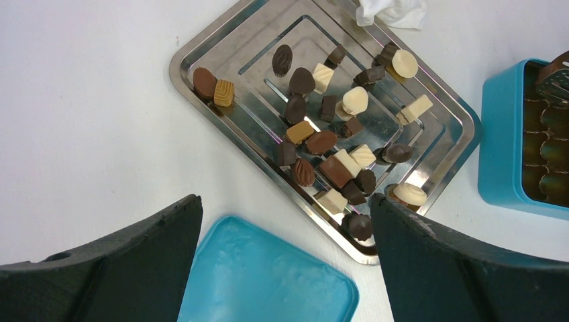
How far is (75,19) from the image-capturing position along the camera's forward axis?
1.104 feet

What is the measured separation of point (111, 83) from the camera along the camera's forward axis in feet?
1.086

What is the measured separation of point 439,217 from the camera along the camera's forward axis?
1.202 ft

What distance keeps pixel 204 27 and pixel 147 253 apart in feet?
1.109

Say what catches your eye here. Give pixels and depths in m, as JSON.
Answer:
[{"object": "chocolate", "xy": [321, 141], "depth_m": 0.339}]

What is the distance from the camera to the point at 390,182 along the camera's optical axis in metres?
0.361

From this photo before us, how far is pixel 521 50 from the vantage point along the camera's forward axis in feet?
1.407

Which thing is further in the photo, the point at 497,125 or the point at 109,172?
the point at 497,125

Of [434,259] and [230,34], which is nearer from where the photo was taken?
[434,259]

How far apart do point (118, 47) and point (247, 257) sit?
0.941 ft

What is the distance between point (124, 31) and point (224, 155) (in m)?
0.191

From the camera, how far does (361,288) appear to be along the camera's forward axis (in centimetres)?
33.7

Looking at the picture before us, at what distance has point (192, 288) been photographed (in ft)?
1.005

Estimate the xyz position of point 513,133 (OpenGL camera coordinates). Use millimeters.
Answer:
(267, 33, -342)

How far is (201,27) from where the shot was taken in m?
0.358

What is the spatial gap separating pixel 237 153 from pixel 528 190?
0.350 metres

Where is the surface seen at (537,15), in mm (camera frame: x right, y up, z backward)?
(384, 226, -444)

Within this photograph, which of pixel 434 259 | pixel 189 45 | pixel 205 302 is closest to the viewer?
pixel 434 259
